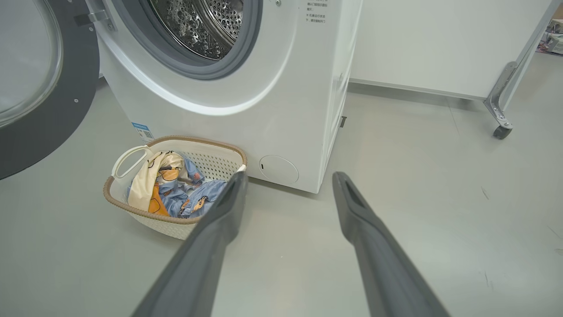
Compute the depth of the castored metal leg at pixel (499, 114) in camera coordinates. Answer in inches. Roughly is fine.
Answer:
~30 inches
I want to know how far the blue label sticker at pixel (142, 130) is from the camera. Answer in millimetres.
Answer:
~626 millimetres
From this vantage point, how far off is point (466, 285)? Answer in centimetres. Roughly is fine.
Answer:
~42 centimetres
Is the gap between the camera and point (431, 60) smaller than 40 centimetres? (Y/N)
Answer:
N
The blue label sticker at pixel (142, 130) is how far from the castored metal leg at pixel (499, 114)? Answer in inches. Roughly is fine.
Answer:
~48 inches
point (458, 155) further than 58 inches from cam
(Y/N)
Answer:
N
